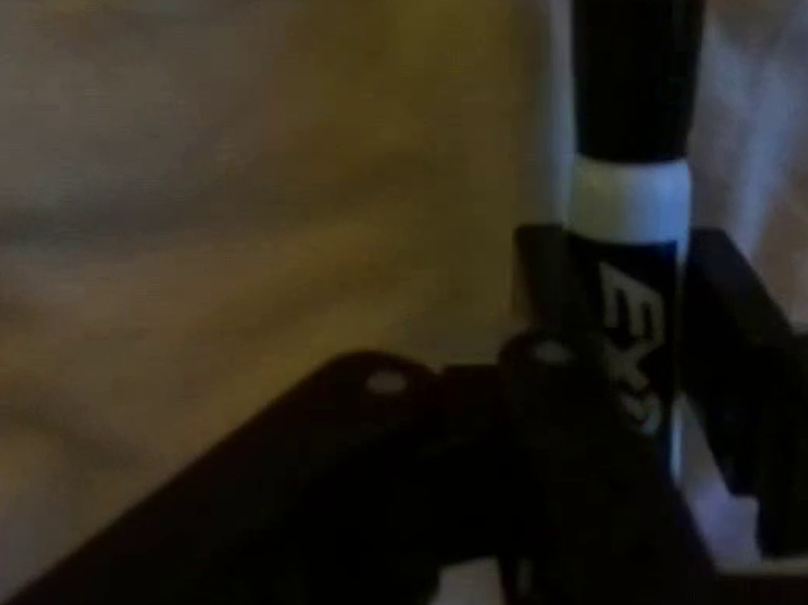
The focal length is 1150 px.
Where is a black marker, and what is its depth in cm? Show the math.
Position in the image: (637, 16)
Edge pixels: (570, 210), (691, 212)
Size in the image = √((691 - 570)² + (212 - 210)²) = 121 px
Physical size ≈ 1.6 cm
Depth = focal length · physical size / size in the image = 1150 · 1.6 / 121 = 15.2 cm
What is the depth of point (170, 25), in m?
0.183
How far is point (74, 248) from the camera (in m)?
0.195
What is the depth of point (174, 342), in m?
0.200
